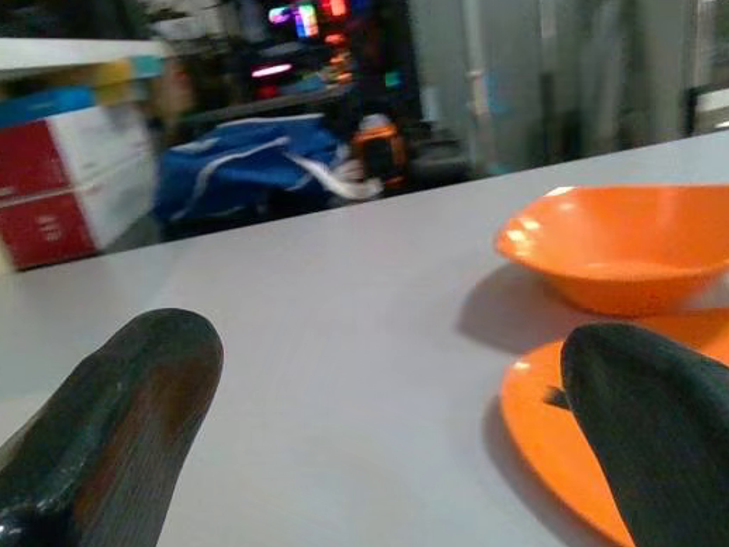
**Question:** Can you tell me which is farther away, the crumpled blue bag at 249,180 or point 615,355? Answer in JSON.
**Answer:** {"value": "crumpled blue bag at 249,180"}

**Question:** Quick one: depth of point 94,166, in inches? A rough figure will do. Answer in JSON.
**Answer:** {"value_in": 33}

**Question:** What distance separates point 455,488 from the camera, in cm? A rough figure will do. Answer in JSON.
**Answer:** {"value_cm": 27}

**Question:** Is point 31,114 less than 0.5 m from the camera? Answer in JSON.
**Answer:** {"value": false}

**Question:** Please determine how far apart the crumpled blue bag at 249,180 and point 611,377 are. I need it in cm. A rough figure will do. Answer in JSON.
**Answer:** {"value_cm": 77}

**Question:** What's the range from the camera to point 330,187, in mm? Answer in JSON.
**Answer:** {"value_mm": 843}

